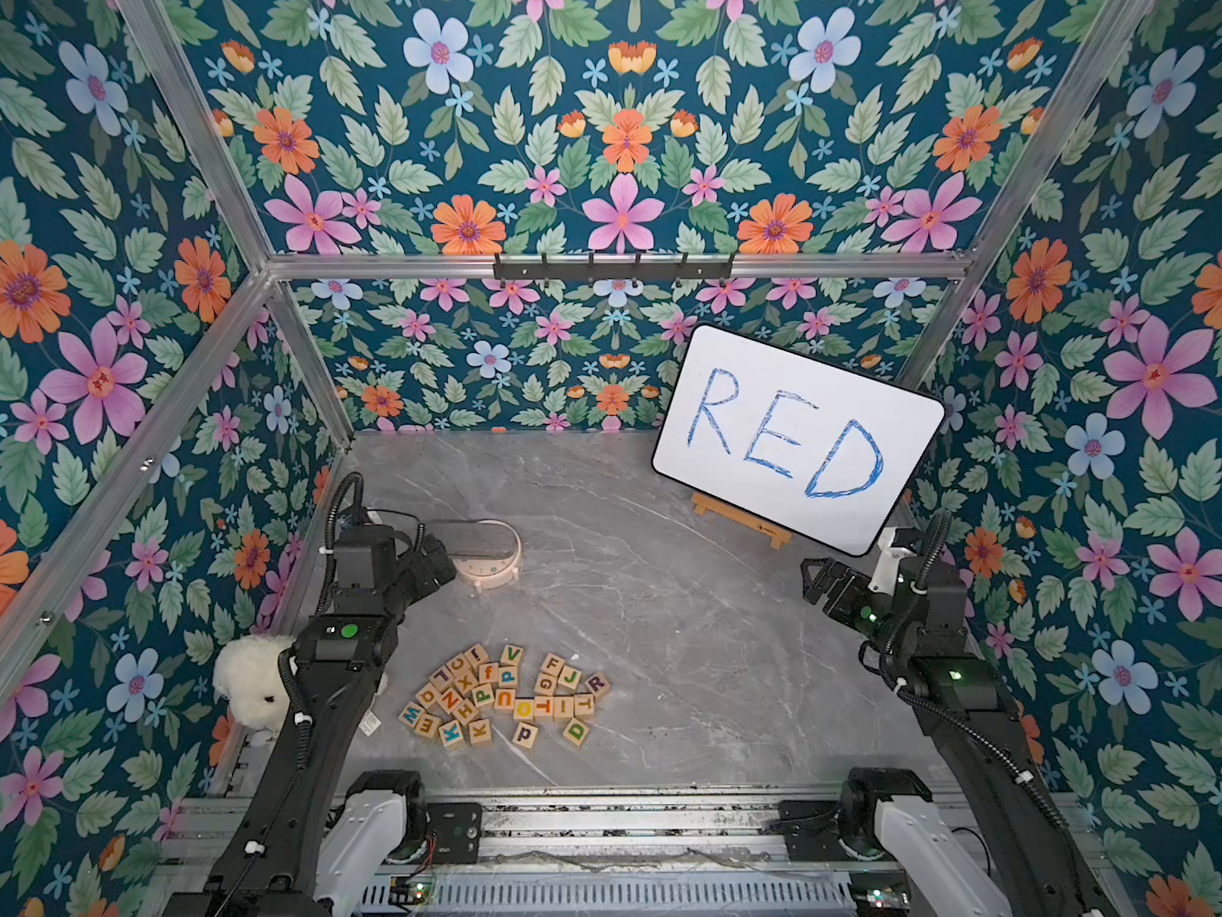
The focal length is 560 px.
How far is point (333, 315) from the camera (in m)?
1.040
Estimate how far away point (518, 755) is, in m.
0.820
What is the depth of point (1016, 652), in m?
0.895
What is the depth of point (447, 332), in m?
1.069
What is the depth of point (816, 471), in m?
0.961
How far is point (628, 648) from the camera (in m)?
0.922
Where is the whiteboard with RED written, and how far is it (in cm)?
(824, 453), 94.7 cm
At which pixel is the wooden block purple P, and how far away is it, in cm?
(525, 736), 81.0 cm
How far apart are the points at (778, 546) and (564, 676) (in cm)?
46.8
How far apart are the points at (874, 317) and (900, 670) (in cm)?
73.4
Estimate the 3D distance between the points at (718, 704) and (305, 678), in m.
0.606
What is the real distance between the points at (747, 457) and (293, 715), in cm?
79.5
